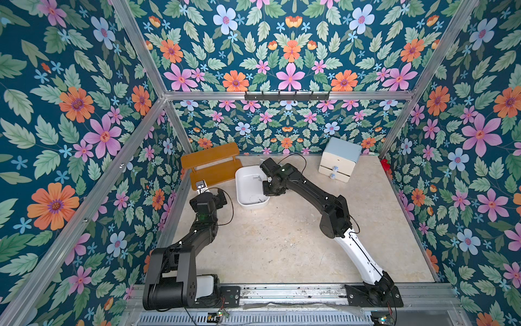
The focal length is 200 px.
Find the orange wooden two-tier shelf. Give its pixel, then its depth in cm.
(215, 165), 117.5 cm
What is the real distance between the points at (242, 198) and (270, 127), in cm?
42.0
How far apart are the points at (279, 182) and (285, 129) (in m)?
0.482
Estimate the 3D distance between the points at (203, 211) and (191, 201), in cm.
15.8
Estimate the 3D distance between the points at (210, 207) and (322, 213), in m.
0.388
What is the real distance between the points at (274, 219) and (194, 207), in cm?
36.6
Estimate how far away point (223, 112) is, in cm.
103.0
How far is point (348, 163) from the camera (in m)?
0.986
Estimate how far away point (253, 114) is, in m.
1.051
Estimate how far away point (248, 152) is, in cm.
124.7
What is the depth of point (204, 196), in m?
0.712
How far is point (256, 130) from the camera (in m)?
1.129
